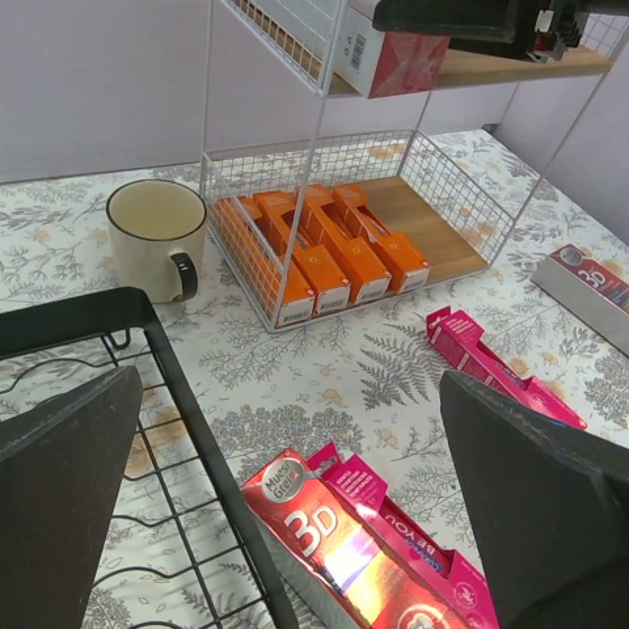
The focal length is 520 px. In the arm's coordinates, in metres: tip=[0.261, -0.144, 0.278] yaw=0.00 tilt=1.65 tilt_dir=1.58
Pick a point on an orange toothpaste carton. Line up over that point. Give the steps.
Orange toothpaste carton: at (370, 275)
Going straight down, the gripper lands at: (215, 615)
Gap right in the image ≈ 0.119 m
Gap up in the image ≈ 0.298 m
Image right, in the arm's axes = (cos(yaw), sin(yaw)) = (cos(0.00), sin(0.00)) = (1.000, 0.000)
Image up, in the arm's axes = (-sin(yaw), cos(yaw)) = (0.000, 1.000)
Move = gap right × image right + gap up × image up = 0.119 × (1.000, 0.000) + 0.298 × (0.000, 1.000) = (0.119, 0.298) m
Target = tip + move = (0.261, -0.144) + (0.119, 0.298) = (0.380, 0.154) m
Distance to move = √(0.119² + 0.298²) = 0.321 m
Already lined up (within 0.02 m)? 0.321 ≥ 0.02, so no
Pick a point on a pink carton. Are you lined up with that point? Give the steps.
Pink carton: at (454, 333)
Going straight down, the gripper lands at: (215, 615)
Gap right in the image ≈ 0.204 m
Gap up in the image ≈ 0.250 m
Image right, in the arm's axes = (cos(yaw), sin(yaw)) = (cos(0.00), sin(0.00)) = (1.000, 0.000)
Image up, in the arm's axes = (-sin(yaw), cos(yaw)) = (0.000, 1.000)
Move = gap right × image right + gap up × image up = 0.204 × (1.000, 0.000) + 0.250 × (0.000, 1.000) = (0.204, 0.250) m
Target = tip + move = (0.261, -0.144) + (0.204, 0.250) = (0.465, 0.106) m
Distance to move = √(0.204² + 0.250²) = 0.323 m
Lined up (within 0.02 m)? 0.323 ≥ 0.02, so no
